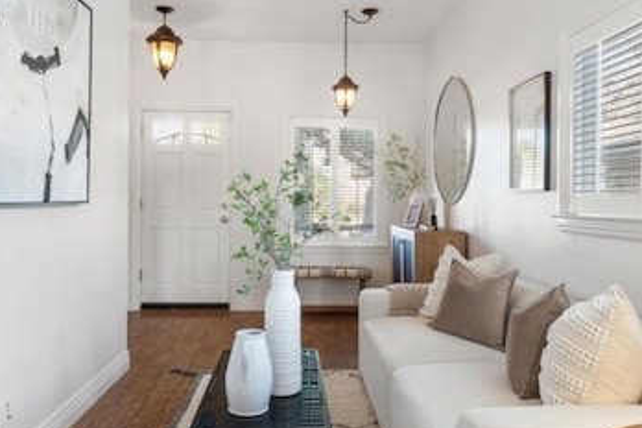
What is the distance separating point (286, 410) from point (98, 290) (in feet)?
5.51

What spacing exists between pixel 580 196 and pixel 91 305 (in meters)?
2.69

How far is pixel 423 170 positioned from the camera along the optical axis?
218 inches

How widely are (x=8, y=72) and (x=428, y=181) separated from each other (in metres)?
4.07

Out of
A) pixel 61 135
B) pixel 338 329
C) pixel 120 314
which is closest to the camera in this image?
pixel 61 135

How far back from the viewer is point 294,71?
5.60m

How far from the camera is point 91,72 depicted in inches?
119

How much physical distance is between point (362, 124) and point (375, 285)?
1688 millimetres

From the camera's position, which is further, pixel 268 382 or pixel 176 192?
pixel 176 192

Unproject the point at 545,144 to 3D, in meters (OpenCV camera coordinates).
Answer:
(1.21, -0.38, 2.91)

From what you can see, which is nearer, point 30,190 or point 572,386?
point 572,386

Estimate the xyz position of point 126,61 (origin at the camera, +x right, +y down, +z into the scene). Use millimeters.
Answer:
(-1356, -1063, 3719)

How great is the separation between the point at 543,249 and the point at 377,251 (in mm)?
2780

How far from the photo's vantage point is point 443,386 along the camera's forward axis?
6.93 ft

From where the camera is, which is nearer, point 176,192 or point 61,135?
point 61,135

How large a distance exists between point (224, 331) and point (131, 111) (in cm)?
248

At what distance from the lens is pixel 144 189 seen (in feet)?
18.4

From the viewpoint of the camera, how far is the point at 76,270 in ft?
9.55

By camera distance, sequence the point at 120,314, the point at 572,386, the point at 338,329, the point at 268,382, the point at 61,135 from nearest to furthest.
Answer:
the point at 572,386, the point at 268,382, the point at 61,135, the point at 120,314, the point at 338,329

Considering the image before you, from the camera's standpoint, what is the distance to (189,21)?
4.90 m

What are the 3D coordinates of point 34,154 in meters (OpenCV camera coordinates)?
(-1.26, -0.27, 2.36)

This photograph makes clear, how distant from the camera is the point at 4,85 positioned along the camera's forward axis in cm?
211

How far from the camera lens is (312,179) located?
5608 millimetres
